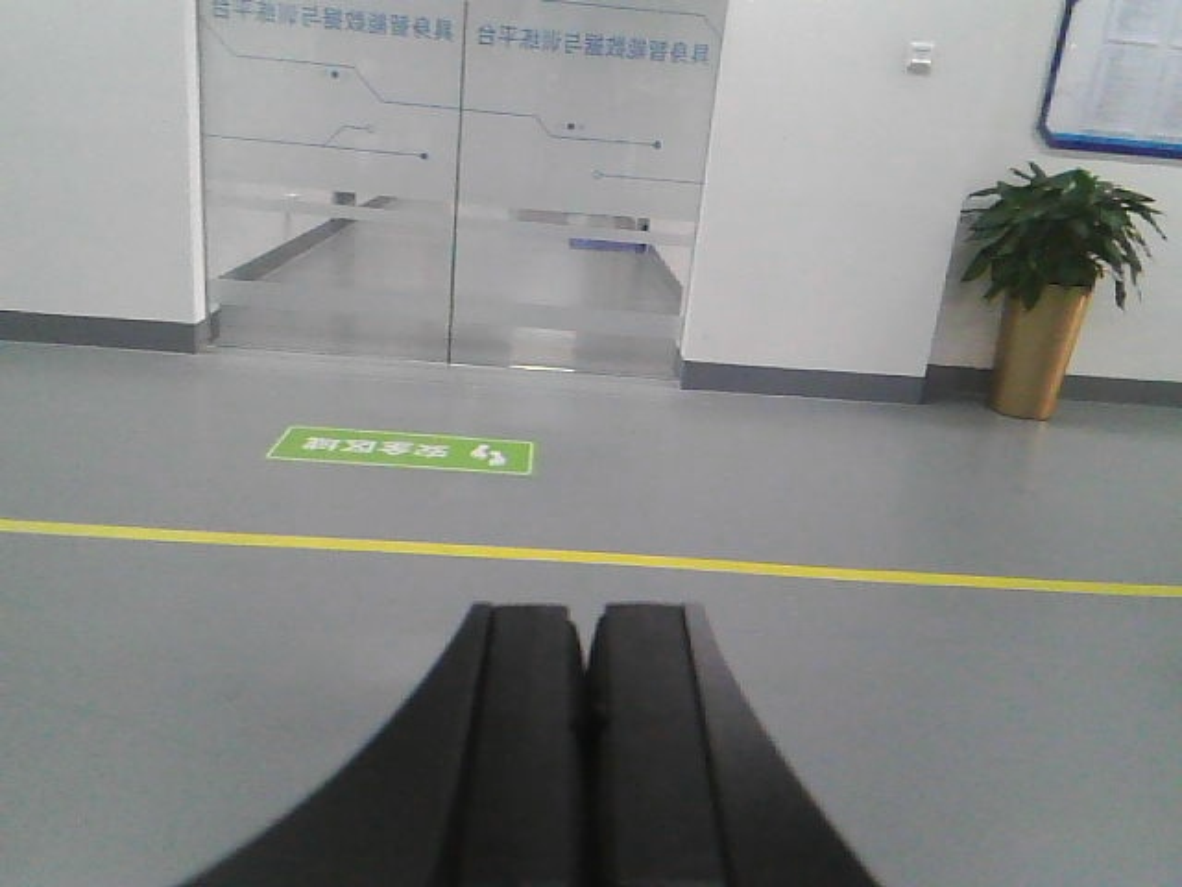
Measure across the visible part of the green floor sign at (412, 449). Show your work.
True size ≈ 74.1 cm
Endpoints: (278, 442), (533, 457)
Apparent size = √((533 − 278)² + (457 − 442)²) = 255 px
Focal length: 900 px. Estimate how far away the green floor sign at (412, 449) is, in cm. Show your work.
Depth = focal length × true size / apparent size = 900 × 74.1 / 255 = 261.5 cm
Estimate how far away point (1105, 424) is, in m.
3.51
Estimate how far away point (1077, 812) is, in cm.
146.1
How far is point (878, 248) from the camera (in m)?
3.41
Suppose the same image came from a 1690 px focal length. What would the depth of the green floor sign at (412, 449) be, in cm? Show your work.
Depth = focal length × true size / apparent size = 1690 × 74.1 / 255 = 491.1 cm
